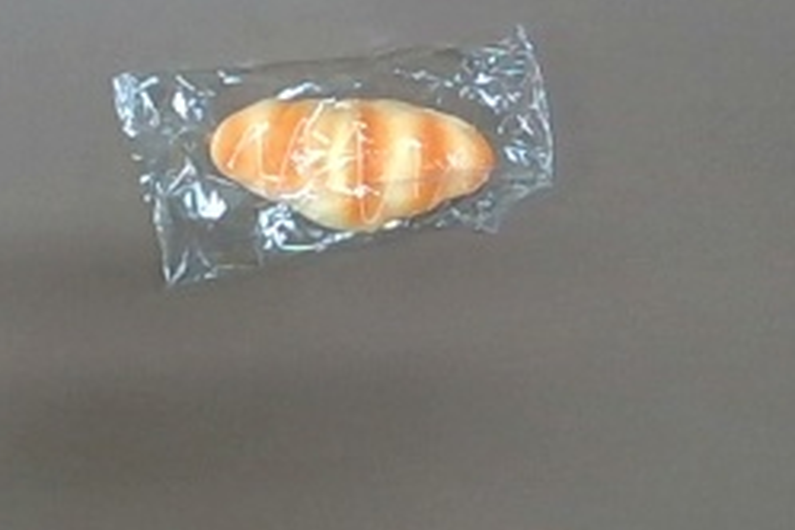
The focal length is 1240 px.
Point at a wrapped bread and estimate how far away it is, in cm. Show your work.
Pixel: (352, 154)
Opposite edges: (215, 166), (496, 166)
Span in the image = 496 − 215 = 281 px
True span ≈ 13.6 cm
Depth = focal length × true span ÷ span in the image = 1240 × 13.6 ÷ 281 = 60.0 cm
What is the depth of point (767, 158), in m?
0.610
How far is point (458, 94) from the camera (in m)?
0.600
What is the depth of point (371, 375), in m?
0.621
